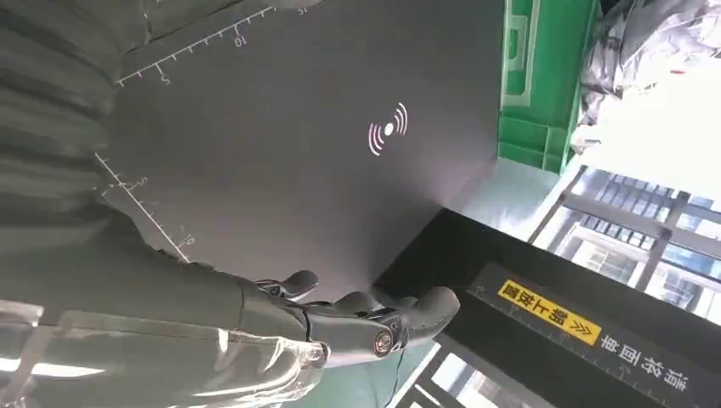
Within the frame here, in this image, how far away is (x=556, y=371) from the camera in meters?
0.290

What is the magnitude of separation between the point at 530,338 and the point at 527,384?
1.51 inches

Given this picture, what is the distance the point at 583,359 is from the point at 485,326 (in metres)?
0.078

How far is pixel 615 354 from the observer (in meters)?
0.286

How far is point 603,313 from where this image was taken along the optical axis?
308 mm

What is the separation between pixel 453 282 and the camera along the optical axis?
14.54 inches

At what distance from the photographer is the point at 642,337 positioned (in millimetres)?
288

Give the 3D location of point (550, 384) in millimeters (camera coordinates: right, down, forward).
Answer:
(148, 139, 285)

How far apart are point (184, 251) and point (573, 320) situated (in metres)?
0.312

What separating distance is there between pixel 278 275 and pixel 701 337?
0.333m

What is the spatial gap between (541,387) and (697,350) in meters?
0.117

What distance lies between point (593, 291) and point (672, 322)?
2.19 inches

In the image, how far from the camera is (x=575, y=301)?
0.321 metres

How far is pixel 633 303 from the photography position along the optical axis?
30.6 centimetres

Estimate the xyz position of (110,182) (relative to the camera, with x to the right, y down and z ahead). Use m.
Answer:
(-0.130, -0.013, 0.189)

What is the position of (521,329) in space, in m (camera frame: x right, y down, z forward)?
(0.140, 0.107, 0.319)

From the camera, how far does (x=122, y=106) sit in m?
0.179

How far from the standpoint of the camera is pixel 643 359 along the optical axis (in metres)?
0.279
